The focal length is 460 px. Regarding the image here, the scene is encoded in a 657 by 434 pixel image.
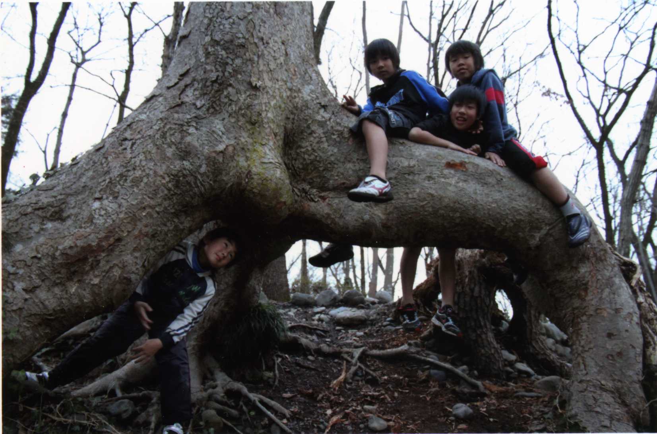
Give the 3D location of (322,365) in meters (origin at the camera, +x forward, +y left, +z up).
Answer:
(5.08, 0.07, -1.63)

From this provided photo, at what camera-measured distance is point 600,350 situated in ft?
12.5

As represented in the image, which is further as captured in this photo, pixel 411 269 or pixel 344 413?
pixel 411 269

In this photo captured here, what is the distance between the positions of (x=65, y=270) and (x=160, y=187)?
720 millimetres

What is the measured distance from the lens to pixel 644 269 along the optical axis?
1130 centimetres

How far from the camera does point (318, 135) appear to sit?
3693 millimetres

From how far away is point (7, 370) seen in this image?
2637mm

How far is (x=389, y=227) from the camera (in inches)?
143

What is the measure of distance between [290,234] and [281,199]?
686 millimetres

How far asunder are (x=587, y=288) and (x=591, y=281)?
0.07m

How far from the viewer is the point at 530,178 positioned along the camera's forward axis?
392 cm

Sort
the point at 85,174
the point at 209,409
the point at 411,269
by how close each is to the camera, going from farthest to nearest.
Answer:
the point at 411,269, the point at 209,409, the point at 85,174

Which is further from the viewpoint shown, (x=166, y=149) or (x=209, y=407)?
(x=209, y=407)

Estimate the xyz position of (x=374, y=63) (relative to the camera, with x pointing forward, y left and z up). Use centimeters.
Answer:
(444, -44, 147)

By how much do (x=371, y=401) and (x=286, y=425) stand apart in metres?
0.90

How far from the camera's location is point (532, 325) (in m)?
5.52

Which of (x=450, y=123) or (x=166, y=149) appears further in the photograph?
(x=450, y=123)

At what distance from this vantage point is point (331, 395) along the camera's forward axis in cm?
443

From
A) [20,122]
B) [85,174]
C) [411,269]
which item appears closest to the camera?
[85,174]

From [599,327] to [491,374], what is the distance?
1.52m

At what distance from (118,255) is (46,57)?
8.19 m

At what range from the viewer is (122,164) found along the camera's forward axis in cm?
290

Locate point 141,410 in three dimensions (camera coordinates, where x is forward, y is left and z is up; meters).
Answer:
(3.72, 1.50, -1.56)
